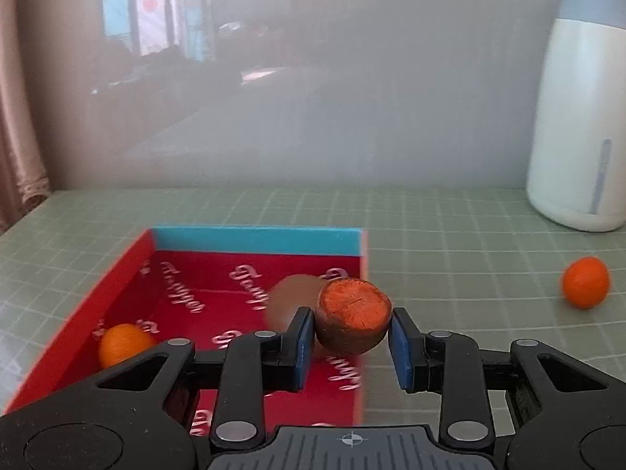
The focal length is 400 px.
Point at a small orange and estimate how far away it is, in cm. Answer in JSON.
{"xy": [122, 344], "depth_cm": 19.3}
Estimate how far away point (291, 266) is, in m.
0.279
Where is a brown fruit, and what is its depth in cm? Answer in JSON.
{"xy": [292, 296], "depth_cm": 22.7}
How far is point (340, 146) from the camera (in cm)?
47.9
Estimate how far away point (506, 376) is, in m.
0.090
